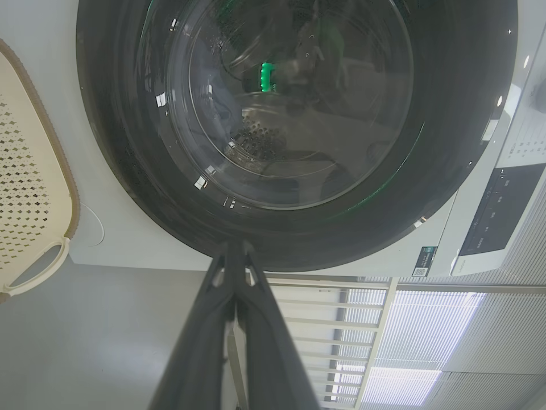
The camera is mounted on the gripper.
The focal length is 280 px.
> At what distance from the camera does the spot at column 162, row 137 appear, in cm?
33.8
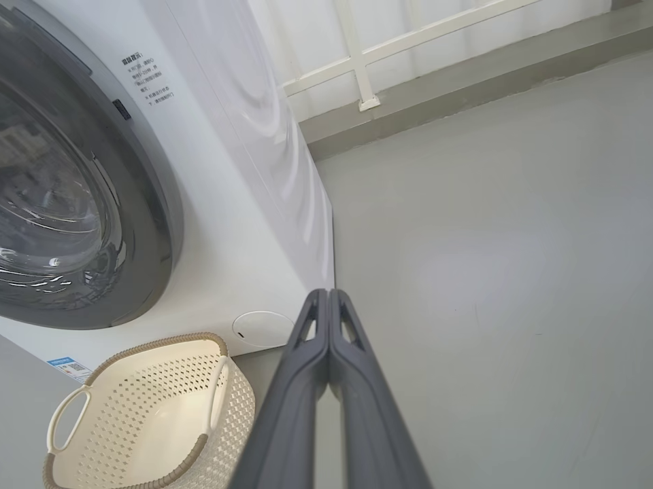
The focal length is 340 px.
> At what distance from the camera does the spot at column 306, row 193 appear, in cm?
58.3
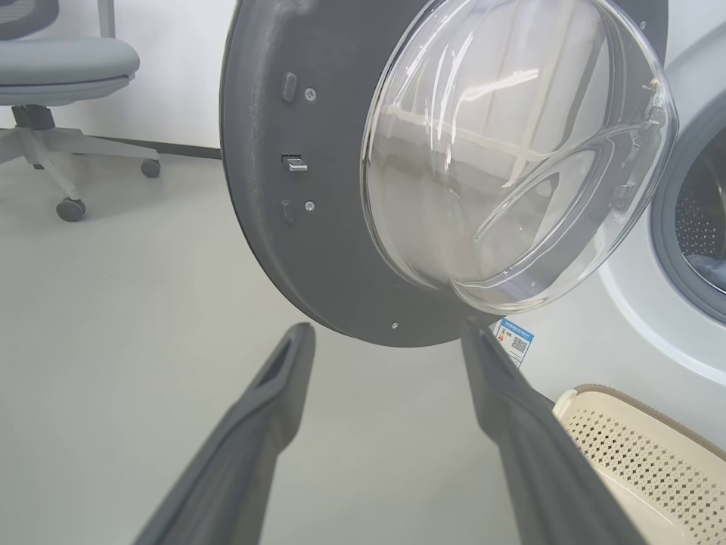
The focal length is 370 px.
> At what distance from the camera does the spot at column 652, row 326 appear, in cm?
49.2
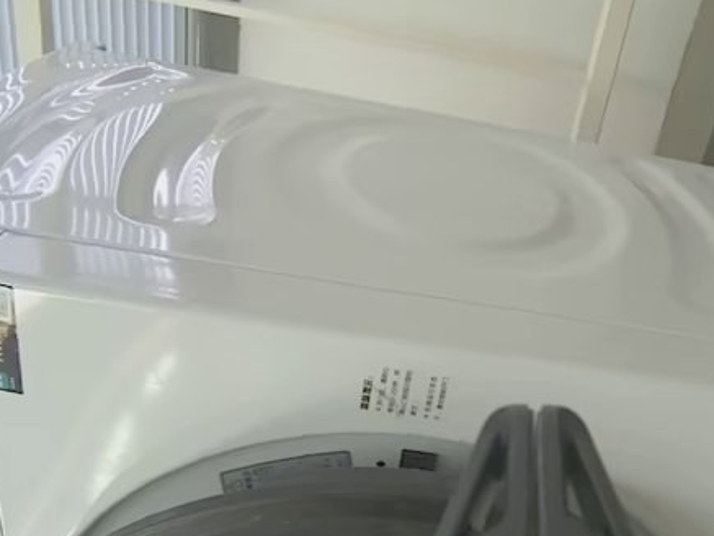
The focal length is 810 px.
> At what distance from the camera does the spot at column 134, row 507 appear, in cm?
45.6
